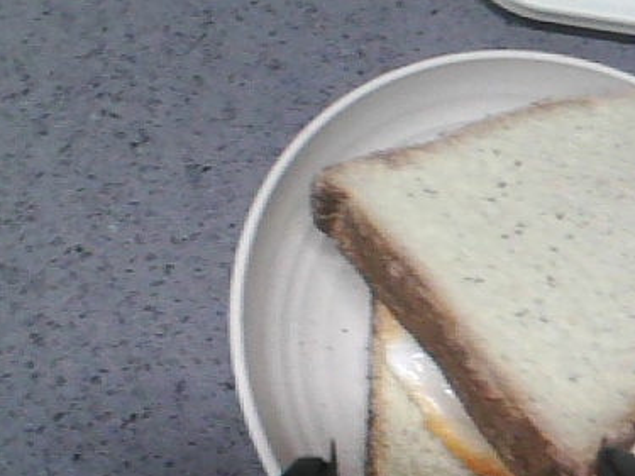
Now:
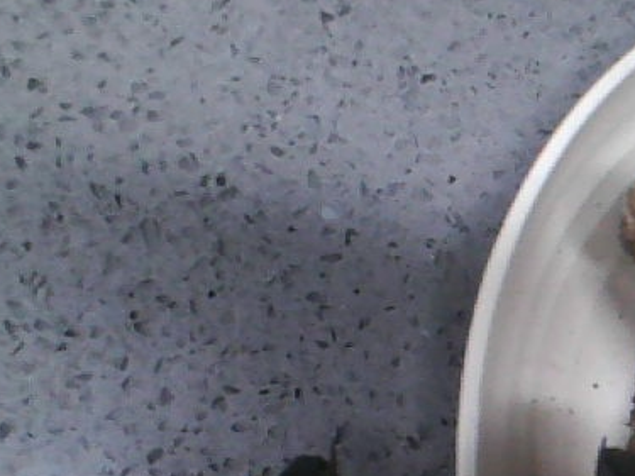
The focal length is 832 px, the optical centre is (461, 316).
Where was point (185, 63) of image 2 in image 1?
[46, 186]
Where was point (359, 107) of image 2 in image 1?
[164, 193]
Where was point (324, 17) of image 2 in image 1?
[132, 145]
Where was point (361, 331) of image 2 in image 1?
[184, 324]
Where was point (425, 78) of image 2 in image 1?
[205, 169]
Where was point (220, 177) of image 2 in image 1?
[79, 247]
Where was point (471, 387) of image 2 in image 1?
[232, 318]
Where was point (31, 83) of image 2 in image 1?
out of view
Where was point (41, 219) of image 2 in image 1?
out of view
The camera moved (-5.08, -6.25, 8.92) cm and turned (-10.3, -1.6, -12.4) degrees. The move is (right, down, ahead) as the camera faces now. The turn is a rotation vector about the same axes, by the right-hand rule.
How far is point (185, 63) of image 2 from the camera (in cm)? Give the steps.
Match in image 1: (46, 186)
Lens distortion: small
Corrected for the turn = (46, 186) rotated by (10.3, 1.6, 12.4) degrees = (108, -59)
Disparity in y = -59 - 63 = -122 px
Pixels from centre = -59 - 316 = -375 px
Depth = (focal length * move down - pixels from centre * move ahead) / disparity = (832 * (-6.25) - (-375) * 8.92) / (-122) = (-5200 - (-3345)) / (-122) = -1855 / (-122) = 15.2 cm
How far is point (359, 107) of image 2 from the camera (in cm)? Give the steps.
Match in image 1: (164, 193)
Lens distortion: small
Corrected for the turn = (164, 193) rotated by (10.3, 1.6, 12.4) degrees = (227, -25)
Disparity in x = 227 - 359 = -132 px
Pixels from centre = 227 - 461 = -234 px
Depth = (focal length * move right - pixels from centre * move ahead) / disparity = (832 * (-5.08) - (-234) * 8.92) / (-132) = (-4226.56 - (-2087.28)) / (-132) = -2139.28 / (-132) = 16.2 cm
